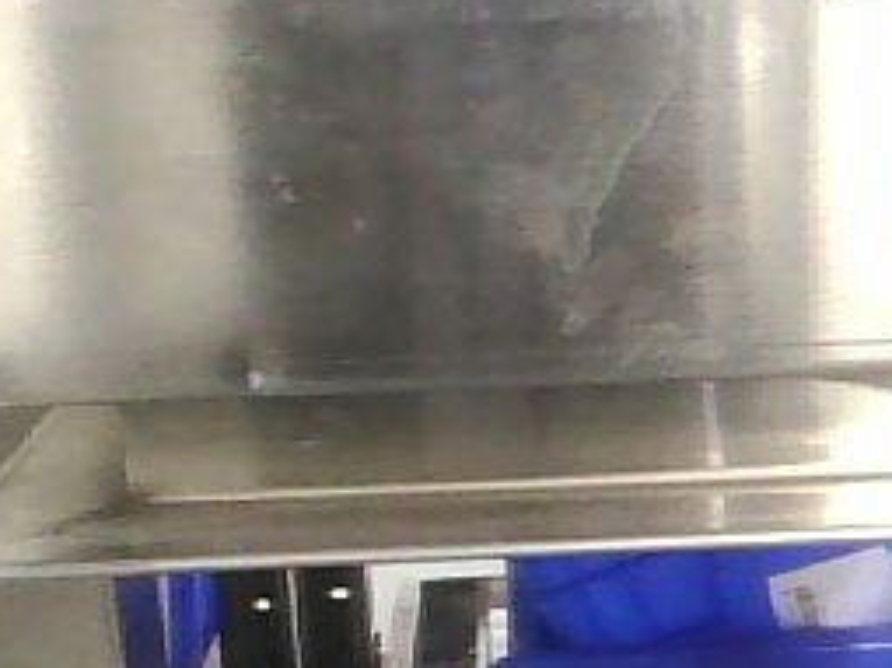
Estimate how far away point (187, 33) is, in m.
0.27
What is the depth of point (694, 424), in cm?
31.8
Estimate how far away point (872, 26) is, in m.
0.27
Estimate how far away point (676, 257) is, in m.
0.28
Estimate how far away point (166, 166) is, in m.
0.27
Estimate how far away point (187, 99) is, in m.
0.27
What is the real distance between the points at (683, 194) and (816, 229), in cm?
2.2
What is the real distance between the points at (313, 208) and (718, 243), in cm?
6.5
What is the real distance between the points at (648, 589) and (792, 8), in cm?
69.0
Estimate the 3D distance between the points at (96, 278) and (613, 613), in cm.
68.9
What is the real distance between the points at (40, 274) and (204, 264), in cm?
2.6
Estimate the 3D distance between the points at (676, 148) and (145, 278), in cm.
8.7
